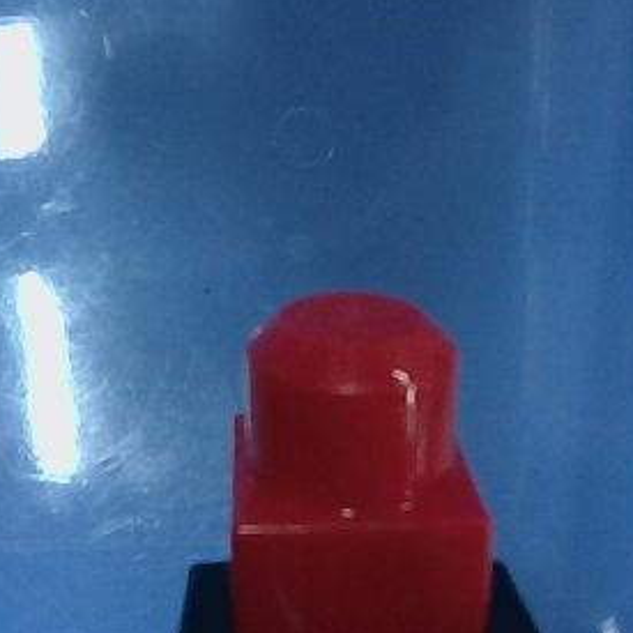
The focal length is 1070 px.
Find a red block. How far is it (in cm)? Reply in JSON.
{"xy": [362, 537], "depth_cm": 12.5}
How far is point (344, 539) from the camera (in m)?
0.125
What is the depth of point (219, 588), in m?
0.147
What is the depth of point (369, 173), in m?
0.274
